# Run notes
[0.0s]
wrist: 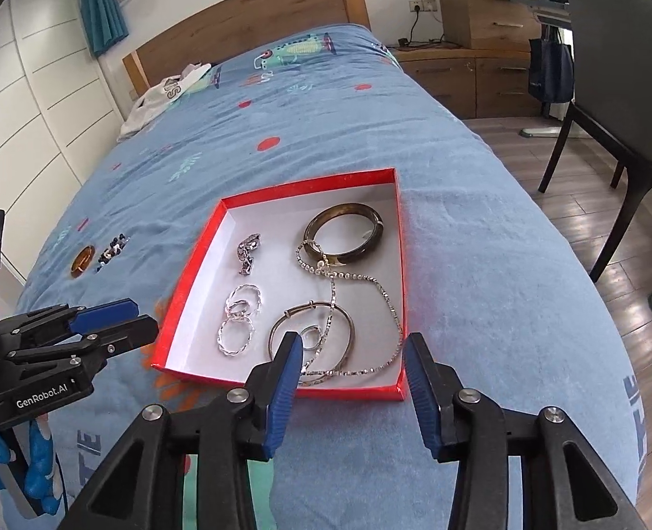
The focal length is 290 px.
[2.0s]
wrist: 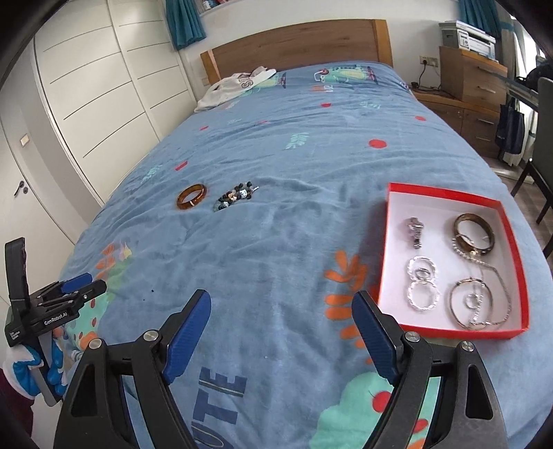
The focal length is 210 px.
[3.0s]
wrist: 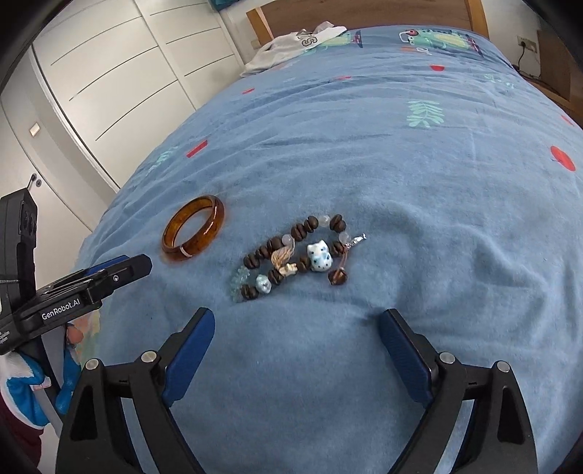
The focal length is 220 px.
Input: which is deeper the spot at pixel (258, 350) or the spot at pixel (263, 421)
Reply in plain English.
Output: The spot at pixel (258, 350), I'd say.
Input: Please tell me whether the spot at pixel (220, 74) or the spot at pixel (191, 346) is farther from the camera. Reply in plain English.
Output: That would be the spot at pixel (220, 74).
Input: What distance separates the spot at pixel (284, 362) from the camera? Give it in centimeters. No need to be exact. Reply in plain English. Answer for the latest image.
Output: It's roughly 10cm from the lens.
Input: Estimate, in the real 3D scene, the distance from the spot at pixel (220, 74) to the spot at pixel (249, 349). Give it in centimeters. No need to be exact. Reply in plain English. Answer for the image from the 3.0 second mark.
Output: I'd say 181cm.
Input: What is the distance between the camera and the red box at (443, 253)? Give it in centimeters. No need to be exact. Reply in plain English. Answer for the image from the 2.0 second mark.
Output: Looks like 22cm.
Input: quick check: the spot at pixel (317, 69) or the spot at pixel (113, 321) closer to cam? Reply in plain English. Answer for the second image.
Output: The spot at pixel (113, 321) is closest.
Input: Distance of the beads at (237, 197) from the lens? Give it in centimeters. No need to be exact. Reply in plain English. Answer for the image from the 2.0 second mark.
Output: The beads at (237, 197) sits about 39cm away.
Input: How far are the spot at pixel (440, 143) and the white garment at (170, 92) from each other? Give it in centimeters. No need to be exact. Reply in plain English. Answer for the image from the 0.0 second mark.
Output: The distance is about 144cm.
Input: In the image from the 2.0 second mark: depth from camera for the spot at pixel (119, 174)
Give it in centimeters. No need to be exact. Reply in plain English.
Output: I'd say 106cm.
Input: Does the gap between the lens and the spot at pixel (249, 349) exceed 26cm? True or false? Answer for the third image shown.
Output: False.
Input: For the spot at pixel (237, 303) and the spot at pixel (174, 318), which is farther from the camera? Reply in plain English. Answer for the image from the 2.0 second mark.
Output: Probably the spot at pixel (237, 303).
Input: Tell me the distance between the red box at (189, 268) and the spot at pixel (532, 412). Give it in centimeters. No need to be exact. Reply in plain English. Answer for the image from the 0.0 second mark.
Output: It's about 31cm.
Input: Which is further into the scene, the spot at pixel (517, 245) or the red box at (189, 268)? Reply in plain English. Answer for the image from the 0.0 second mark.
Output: I think the red box at (189, 268).
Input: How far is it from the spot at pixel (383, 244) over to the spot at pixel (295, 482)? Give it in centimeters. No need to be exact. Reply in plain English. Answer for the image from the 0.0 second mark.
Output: roughly 20cm
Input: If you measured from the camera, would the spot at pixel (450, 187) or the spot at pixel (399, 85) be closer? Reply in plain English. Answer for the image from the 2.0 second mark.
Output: The spot at pixel (450, 187), it seems.
